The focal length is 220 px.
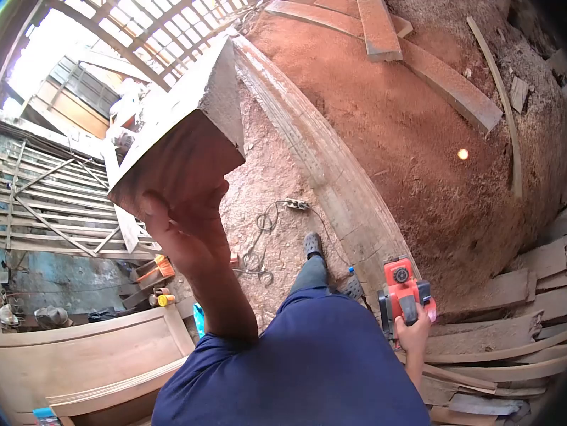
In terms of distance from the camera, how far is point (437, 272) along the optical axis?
87.2 centimetres

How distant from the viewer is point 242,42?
1080 millimetres

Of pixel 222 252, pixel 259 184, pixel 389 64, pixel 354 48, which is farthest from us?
pixel 259 184

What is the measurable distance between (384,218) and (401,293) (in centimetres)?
23.5

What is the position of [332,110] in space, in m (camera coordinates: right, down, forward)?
(0.222, -0.452, 0.875)

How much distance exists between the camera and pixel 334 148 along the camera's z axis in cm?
71.2

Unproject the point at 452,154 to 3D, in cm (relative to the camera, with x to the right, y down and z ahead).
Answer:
(61.7, -21.0, 59.7)

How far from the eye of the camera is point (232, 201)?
68.65 inches

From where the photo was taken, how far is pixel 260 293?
1576mm

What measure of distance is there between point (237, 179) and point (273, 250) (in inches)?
25.75

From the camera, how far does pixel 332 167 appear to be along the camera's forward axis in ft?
2.306

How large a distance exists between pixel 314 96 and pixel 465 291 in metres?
1.268

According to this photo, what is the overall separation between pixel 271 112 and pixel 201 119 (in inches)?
32.19

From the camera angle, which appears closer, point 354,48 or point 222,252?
point 222,252

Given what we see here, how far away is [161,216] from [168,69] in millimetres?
2491

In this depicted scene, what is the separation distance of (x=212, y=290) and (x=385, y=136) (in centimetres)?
78.8

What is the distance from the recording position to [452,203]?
0.664 m

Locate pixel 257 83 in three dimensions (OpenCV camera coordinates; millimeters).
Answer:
(-117, -621, 912)

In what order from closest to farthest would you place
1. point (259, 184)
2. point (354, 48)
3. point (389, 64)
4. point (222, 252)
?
1. point (222, 252)
2. point (389, 64)
3. point (354, 48)
4. point (259, 184)

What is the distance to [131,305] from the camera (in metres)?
1.522

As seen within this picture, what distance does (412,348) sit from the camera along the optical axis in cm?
35.0

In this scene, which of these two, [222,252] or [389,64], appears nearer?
[222,252]
